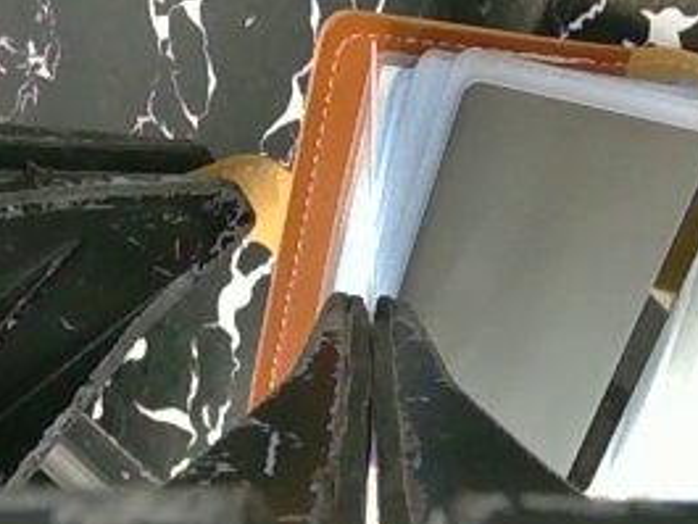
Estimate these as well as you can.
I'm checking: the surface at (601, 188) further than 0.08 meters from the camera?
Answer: Yes
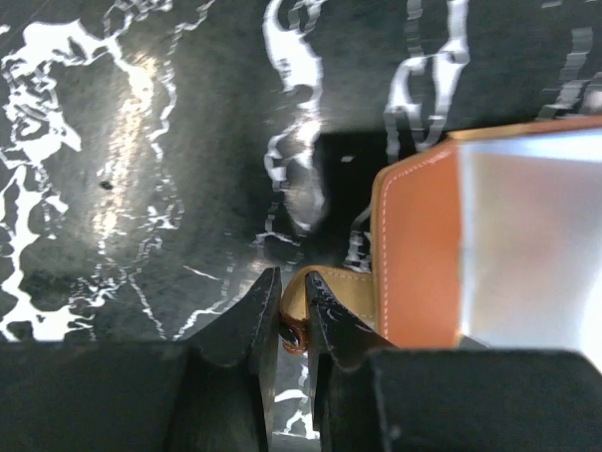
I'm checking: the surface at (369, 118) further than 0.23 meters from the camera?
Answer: No
